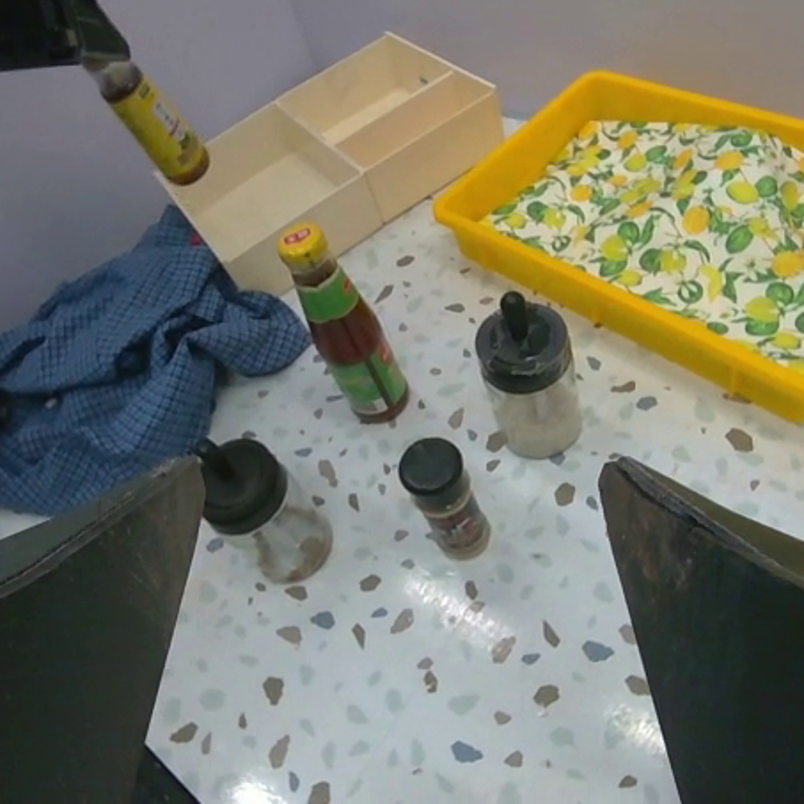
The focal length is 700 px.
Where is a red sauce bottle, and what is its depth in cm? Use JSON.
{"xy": [346, 325], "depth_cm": 50.5}
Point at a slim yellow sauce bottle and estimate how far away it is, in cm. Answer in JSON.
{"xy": [157, 121], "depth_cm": 55.6}
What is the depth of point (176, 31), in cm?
82.1
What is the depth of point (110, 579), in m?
0.105
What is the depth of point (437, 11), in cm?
80.2
